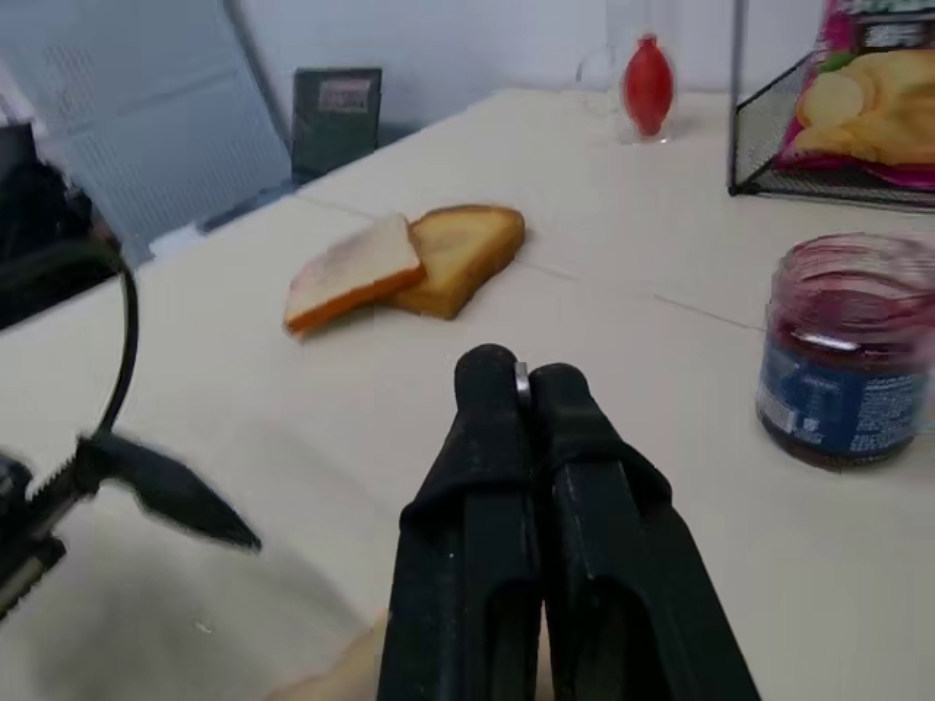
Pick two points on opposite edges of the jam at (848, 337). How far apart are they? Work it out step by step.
Actual span ≈ 9.5 cm
Edge pixels: (831, 468), (863, 233)
Span in pixels = √((863 - 831)² + (468 - 233)²) = 237 px
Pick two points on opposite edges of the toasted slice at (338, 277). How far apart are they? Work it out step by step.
Actual span ≈ 10.2 cm
Edge pixels: (288, 299), (413, 245)
Span in pixels = √((413 - 288)² + (299 - 245)²) = 136 px
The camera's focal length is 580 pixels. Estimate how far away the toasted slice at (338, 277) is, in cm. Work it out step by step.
Depth = focal length × actual span / span in pixels = 580 × 10.2 / 136 = 43.5 cm
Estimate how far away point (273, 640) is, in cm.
23.1
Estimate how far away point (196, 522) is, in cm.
20.3
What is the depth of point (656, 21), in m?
0.518
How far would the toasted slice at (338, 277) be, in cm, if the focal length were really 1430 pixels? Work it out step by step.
Depth = focal length × actual span / span in pixels = 1430 × 10.2 / 136 = 107.2 cm
